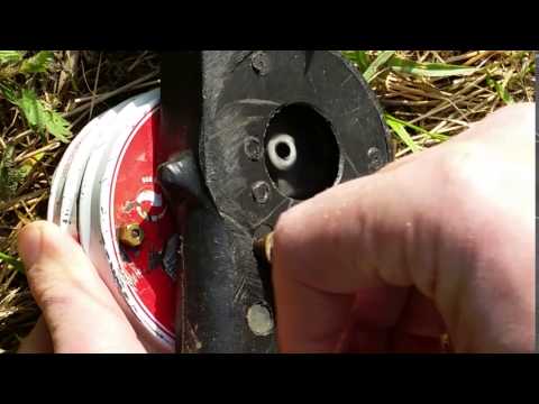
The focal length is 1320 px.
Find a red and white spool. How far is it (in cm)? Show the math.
Position in the image: (117, 202)
Edge pixels: (103, 115), (151, 350)
Size in the image = √((151 − 103)² + (350 − 115)²) = 240 px
Physical size ≈ 8.0 cm
Distance from the camera = focal length × physical size ÷ size in the image = 1320 × 8.0 ÷ 240 = 44.0 cm
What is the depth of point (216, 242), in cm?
42.4
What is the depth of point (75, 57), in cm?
48.1
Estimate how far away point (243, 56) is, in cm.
43.7
